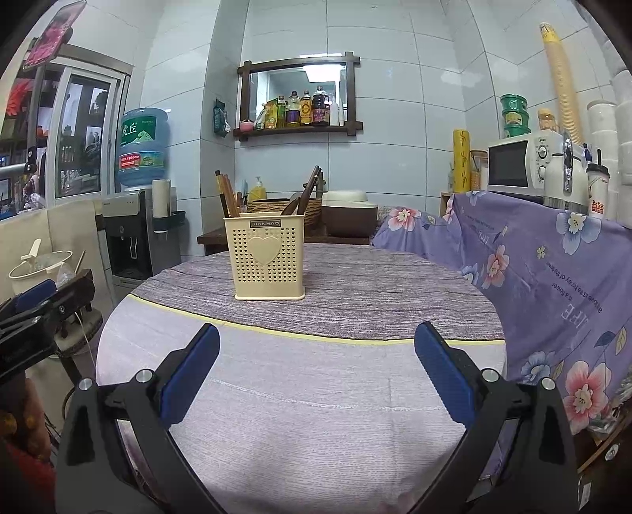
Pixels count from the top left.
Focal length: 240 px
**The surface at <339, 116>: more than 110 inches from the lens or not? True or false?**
false

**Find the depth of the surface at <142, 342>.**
approx. 28.0 centimetres

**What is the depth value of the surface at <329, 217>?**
approx. 97.2 centimetres

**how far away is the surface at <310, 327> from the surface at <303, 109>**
approx. 126.0 centimetres

